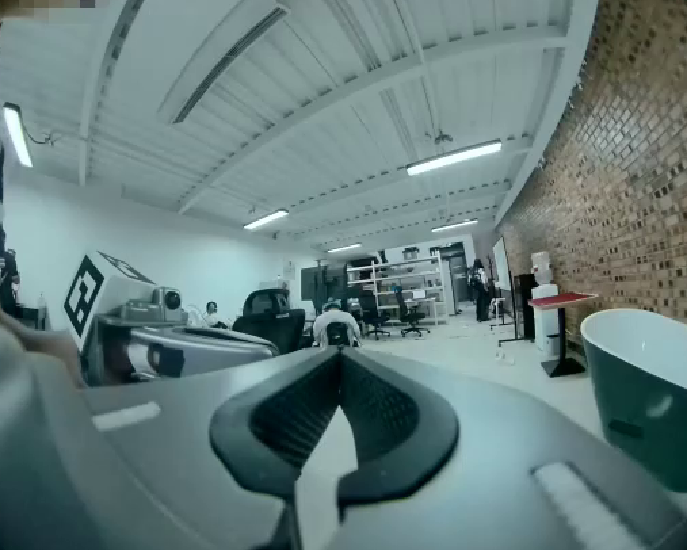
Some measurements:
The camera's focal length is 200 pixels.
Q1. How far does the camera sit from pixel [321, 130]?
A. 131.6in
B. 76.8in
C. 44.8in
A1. B. 76.8in

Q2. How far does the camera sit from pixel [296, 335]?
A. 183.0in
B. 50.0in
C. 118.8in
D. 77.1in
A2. B. 50.0in

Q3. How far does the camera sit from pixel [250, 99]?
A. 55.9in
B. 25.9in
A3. A. 55.9in

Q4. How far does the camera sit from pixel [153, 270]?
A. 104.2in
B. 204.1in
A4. A. 104.2in

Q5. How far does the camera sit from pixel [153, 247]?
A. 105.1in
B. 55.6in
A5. A. 105.1in

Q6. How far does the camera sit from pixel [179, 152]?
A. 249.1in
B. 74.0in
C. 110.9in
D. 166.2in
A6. B. 74.0in

